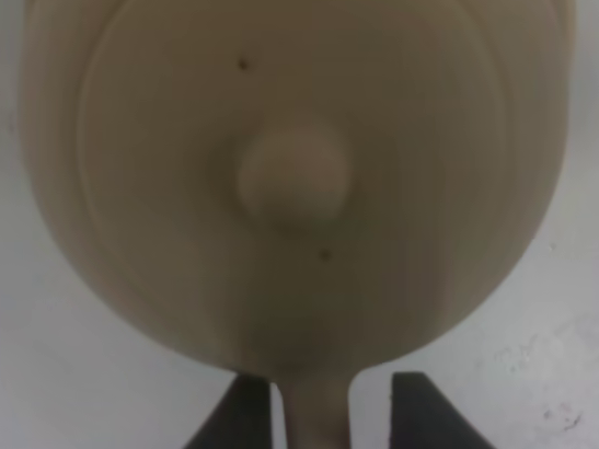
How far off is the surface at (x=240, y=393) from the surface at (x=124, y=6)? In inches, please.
2.4 inches
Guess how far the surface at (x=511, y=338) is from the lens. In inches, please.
6.9 inches
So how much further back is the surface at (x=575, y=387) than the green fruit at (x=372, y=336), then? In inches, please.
not visible
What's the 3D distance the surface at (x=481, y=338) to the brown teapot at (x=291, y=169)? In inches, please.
4.4 inches
